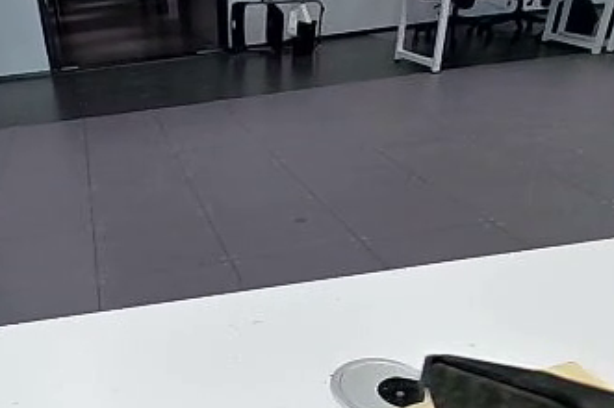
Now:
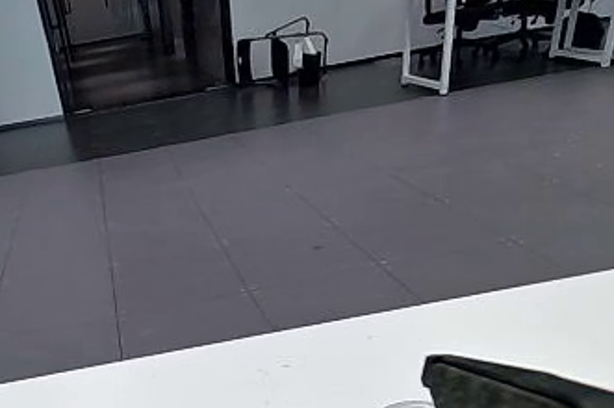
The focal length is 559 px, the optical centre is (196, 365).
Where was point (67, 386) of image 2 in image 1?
[41, 335]
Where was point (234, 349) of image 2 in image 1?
[207, 306]
